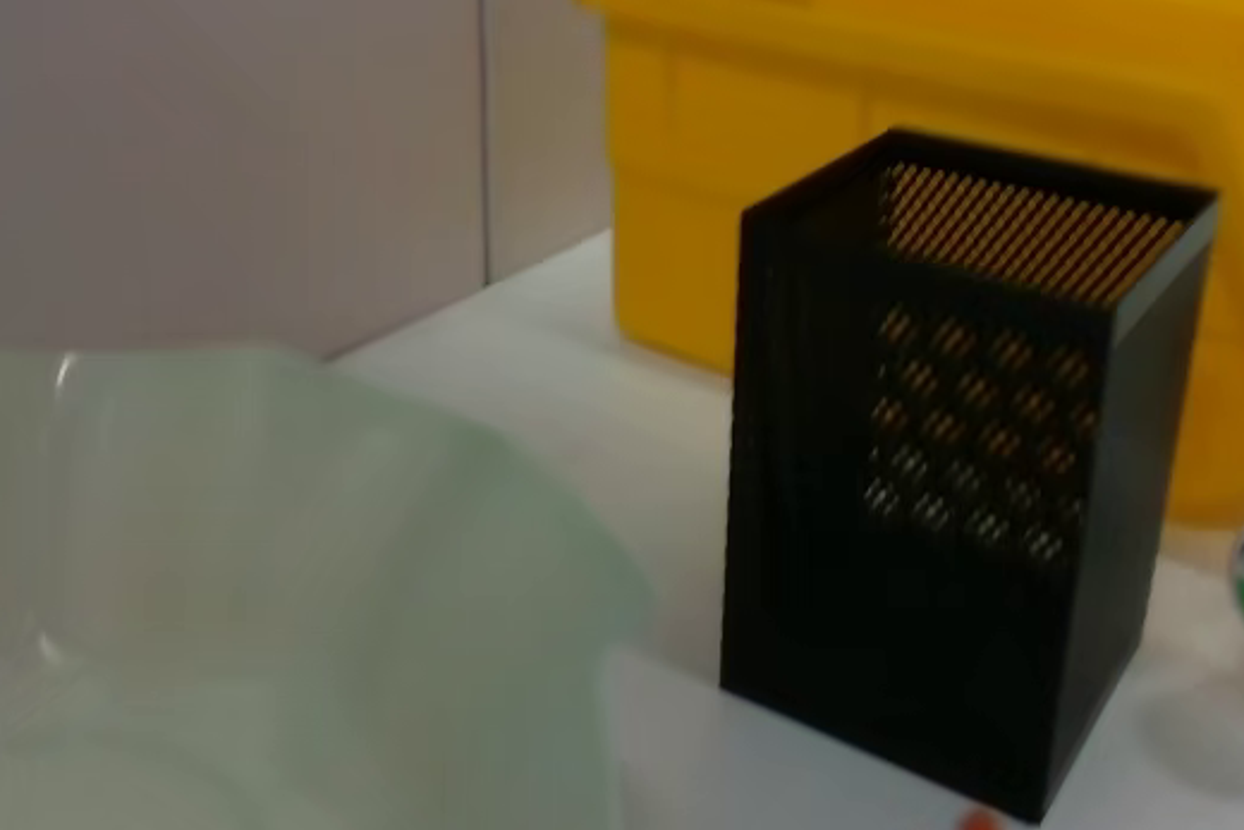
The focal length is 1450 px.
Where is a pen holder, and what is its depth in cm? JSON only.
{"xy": [965, 455], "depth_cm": 25.7}
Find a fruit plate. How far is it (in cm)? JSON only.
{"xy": [257, 596], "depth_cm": 30.0}
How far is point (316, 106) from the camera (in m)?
0.41
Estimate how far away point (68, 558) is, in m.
0.30
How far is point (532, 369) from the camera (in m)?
0.44
